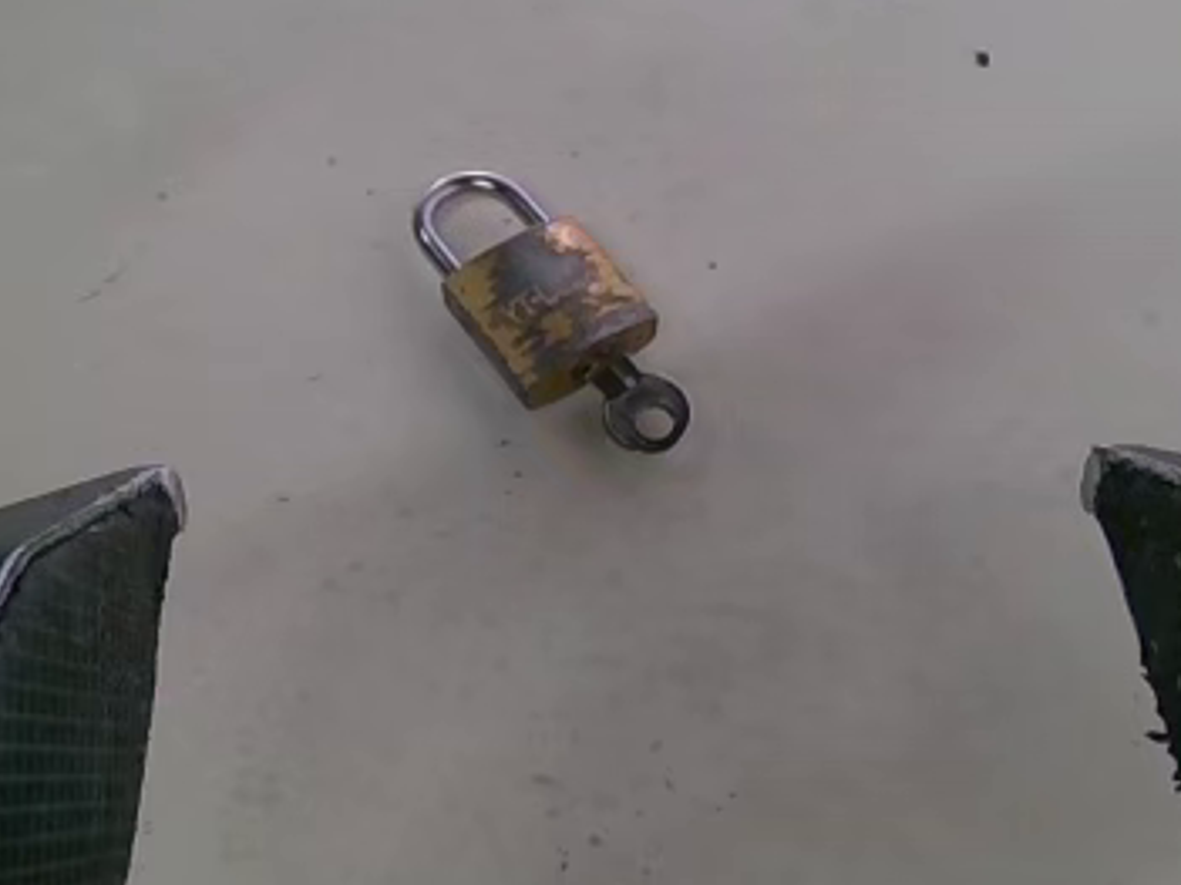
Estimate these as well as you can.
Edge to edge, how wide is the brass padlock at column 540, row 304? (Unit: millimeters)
23 mm

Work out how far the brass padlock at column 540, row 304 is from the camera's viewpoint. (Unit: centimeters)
19 cm

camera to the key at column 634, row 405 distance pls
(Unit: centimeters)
19 cm

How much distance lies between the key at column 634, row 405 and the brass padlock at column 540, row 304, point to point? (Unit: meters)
0.02 m

